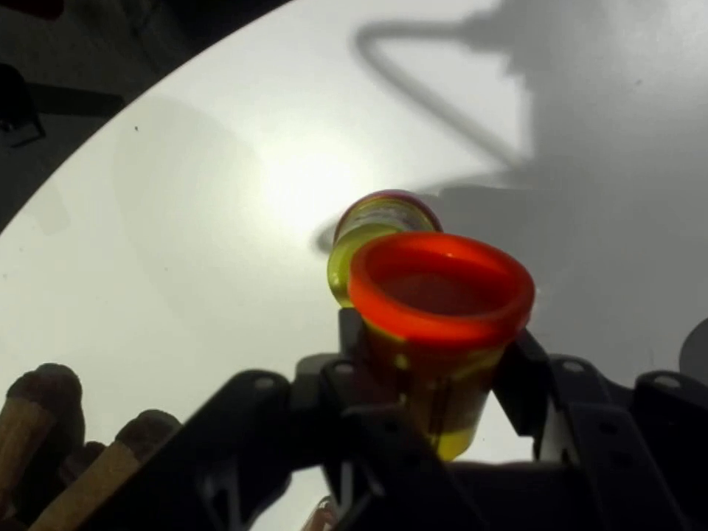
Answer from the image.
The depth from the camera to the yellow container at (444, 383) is 14.5cm.
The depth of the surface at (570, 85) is 22.9cm.
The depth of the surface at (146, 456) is 27.3cm.
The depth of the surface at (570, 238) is 24.2cm.
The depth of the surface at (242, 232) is 26.4cm.
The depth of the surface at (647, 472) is 8.8cm.
